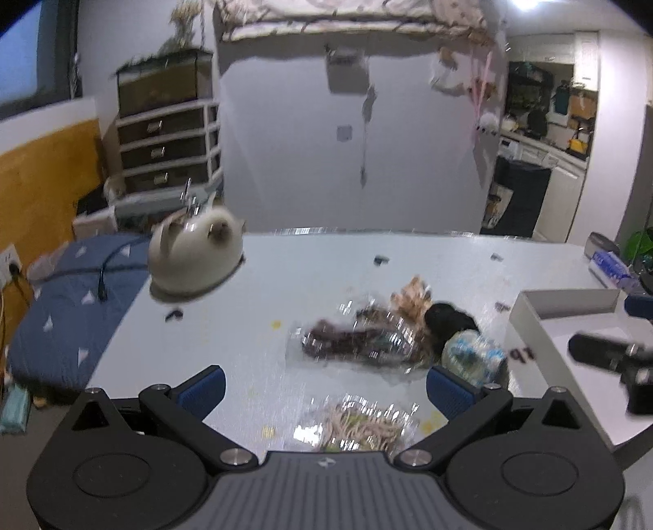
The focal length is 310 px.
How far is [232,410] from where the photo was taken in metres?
0.30

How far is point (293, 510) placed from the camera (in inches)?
1.76

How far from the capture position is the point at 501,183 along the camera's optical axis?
1.20 m

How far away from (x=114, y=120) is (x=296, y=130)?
0.78 meters

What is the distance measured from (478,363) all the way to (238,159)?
3.625 ft

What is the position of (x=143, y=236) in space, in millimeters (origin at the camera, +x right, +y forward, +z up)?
(-529, 759, 179)

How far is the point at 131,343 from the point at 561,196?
2.58 metres

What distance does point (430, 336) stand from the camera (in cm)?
36.2

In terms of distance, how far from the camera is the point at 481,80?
843 millimetres

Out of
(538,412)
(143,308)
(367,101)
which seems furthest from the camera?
(367,101)

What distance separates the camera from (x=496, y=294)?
46.3 cm

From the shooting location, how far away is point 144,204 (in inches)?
32.83

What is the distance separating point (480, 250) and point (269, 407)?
1.705 feet

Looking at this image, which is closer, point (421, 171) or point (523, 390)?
point (523, 390)

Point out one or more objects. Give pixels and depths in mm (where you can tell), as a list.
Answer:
- black scrunchie (449, 320): 335 mm
- blue-patterned scrunchie (471, 355): 285 mm
- peach scrunchie (414, 300): 399 mm
- white open box (567, 326): 389 mm
- cream cat-shaped pot (196, 255): 415 mm
- tissue pack (610, 269)

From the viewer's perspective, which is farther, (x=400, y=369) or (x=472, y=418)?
(x=400, y=369)

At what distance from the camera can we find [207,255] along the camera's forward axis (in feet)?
1.41

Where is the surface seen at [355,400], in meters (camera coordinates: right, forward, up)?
(0.032, 0.311, -0.109)
